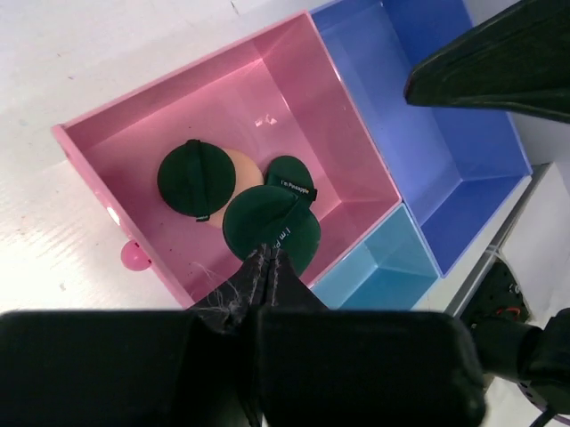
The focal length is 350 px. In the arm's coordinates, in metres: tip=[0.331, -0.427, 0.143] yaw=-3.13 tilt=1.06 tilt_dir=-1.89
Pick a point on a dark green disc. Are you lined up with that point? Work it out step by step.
Dark green disc: pixel (272, 224)
Going straight down, the gripper lands at: (194, 252)
Offset right in the image: about 0.003 m
Offset up in the image: about 0.014 m
Image right, in the arm's axes = (cos(yaw), sin(yaw)) = (cos(-3.13), sin(-3.13)) = (-1.000, -0.012)
Image up, in the arm's axes = (-sin(yaw), cos(yaw)) = (0.012, -1.000)
Move = offset right * image right + offset up * image up = 0.003 * (-1.000, -0.012) + 0.014 * (0.012, -1.000) = (-0.003, -0.014) m
Target = tip + move = (0.331, -0.427) + (-0.003, -0.014) = (0.328, -0.441) m
Distance to move = sqrt((-0.003)^2 + (-0.014)^2) = 0.014 m
Lined up (within 0.02 m)? 0.014 < 0.02, so yes
